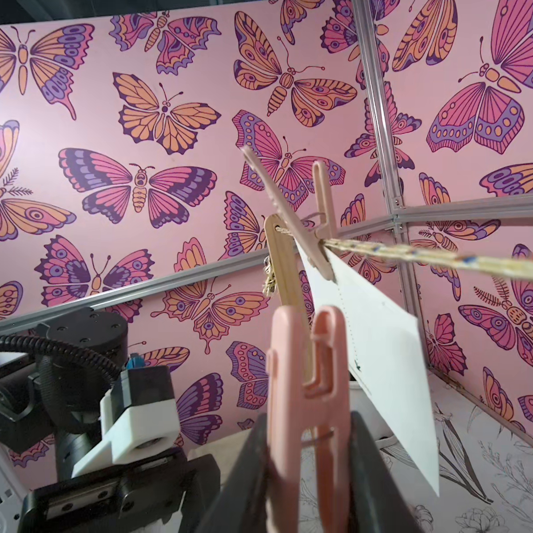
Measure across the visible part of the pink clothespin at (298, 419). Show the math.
Actual span ≈ 2.2 cm
Edges: (268, 419), (349, 419)
Span in pixels = 349 − 268 = 81 px
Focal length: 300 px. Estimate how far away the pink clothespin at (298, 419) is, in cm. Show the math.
Depth = focal length × actual span / span in pixels = 300 × 2.2 / 81 = 8.1 cm
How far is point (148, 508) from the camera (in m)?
0.224
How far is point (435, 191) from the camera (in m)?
0.656
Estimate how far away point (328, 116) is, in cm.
75.1
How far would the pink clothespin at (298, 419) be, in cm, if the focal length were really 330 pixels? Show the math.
Depth = focal length × actual span / span in pixels = 330 × 2.2 / 81 = 9.0 cm
